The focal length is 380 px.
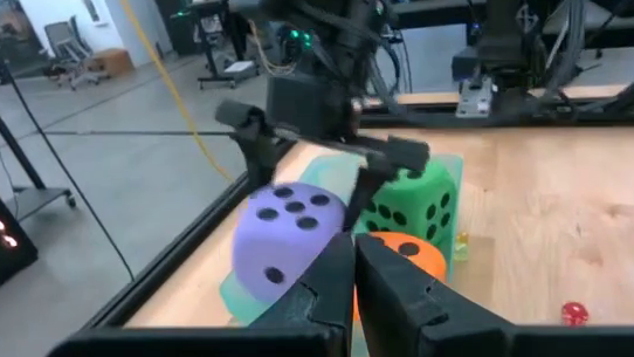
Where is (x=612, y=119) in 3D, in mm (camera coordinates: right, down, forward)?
(442, -87, 561)

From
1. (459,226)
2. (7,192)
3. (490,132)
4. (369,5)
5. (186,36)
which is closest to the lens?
(369,5)

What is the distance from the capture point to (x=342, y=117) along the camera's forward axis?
295 mm

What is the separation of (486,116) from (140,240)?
191.9 centimetres

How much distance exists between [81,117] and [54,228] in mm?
2574

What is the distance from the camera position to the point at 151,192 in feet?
8.209

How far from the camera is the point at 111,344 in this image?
0.113 feet

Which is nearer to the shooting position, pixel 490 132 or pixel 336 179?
pixel 336 179

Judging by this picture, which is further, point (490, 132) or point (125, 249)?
point (125, 249)

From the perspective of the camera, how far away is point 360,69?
1.017 feet

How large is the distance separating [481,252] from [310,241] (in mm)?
206

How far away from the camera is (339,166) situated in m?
0.495

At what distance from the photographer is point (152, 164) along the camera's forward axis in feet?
9.537

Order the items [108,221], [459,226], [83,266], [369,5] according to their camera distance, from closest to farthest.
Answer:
1. [369,5]
2. [459,226]
3. [83,266]
4. [108,221]

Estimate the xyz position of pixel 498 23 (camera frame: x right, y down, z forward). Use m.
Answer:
(0.266, -0.226, 0.550)

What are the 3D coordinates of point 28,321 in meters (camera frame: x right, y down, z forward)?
(-1.303, 0.645, 1.689)

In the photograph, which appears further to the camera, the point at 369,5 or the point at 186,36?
the point at 186,36

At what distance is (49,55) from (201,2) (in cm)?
297.4

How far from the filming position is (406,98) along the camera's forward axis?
0.807 m

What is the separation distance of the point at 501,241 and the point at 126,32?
6.423m

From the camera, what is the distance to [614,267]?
349mm

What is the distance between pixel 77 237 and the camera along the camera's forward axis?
7.349ft

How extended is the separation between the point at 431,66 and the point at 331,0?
3229 millimetres
